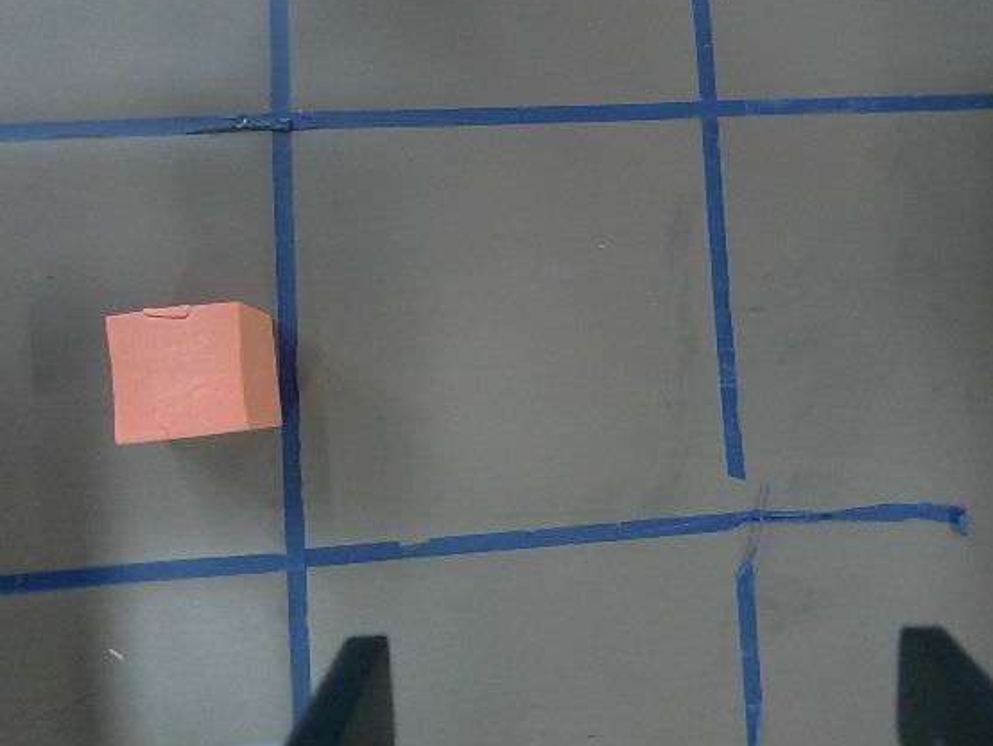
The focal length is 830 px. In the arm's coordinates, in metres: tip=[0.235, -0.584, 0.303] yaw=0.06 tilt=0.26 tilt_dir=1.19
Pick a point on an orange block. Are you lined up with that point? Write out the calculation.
Orange block: at (192, 366)
Going straight down, the gripper lands at: (543, 529)
Offset right in the picture ≈ -0.166 m
Offset up in the picture ≈ 0.083 m
Picture right, in the arm's axes = (cos(yaw), sin(yaw)) = (cos(0.06), sin(0.06)) = (0.998, 0.060)
Picture up, in the arm's axes = (-sin(yaw), cos(yaw)) = (-0.060, 0.998)
Move = offset right × picture right + offset up × picture up = -0.166 × (0.998, 0.060) + 0.083 × (-0.060, 0.998) = (-0.171, 0.073) m
Goal = tip + move = (0.235, -0.584) + (-0.171, 0.073) = (0.064, -0.511) m
Length of the move = √((-0.171)² + 0.073²) = 0.186 m
Lined up (within 0.02 m)? 0.186 ≥ 0.02, so no
